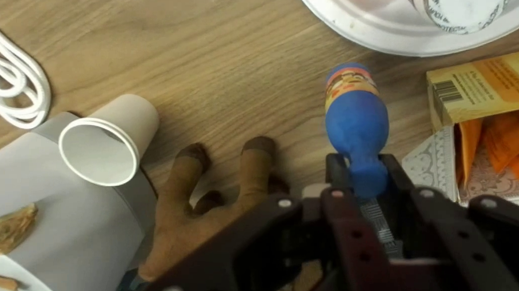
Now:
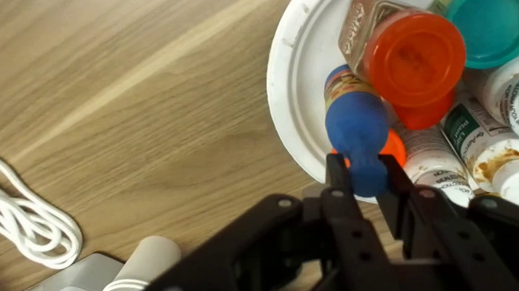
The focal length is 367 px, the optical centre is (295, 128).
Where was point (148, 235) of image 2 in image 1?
[122, 93]
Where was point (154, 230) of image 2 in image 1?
[129, 86]
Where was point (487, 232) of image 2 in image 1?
on the gripper
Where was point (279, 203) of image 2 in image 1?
on the gripper
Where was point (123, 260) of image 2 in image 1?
hidden
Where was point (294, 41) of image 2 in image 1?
out of view
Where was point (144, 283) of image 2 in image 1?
[108, 123]
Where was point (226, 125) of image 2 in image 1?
out of view
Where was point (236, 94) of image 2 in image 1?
out of view
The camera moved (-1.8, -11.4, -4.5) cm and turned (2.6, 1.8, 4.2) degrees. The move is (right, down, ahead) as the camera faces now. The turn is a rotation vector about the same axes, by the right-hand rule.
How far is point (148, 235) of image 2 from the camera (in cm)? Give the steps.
Match in image 1: (122, 93)
Lens distortion: small
With the camera's turn undone = (122, 93) rotated by (-2.6, -1.8, -4.2) degrees = (107, 123)
Parallax in y = 123 − 235 = -112 px
Pixels from centre = 123 − 128 = -5 px
Depth = (focal length × move down − pixels from centre × move ahead) / parallax = (367 × (-11.4) − (-5) × (-4.5)) / (-112) = (-4183.8 − 22.5) / (-112) = -4206.3 / (-112) = 37.6 cm
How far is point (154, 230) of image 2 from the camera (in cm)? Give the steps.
Match in image 1: (129, 86)
Lens distortion: small
With the camera's turn undone = (129, 86) rotated by (-2.6, -1.8, -4.2) degrees = (113, 115)
Parallax in y = 115 − 230 = -115 px
Pixels from centre = 115 − 128 = -13 px
Depth = (focal length × move down − pixels from centre × move ahead) / parallax = (367 × (-11.4) − (-13) × (-4.5)) / (-115) = (-4183.8 − 58.5) / (-115) = -4242.3 / (-115) = 36.9 cm
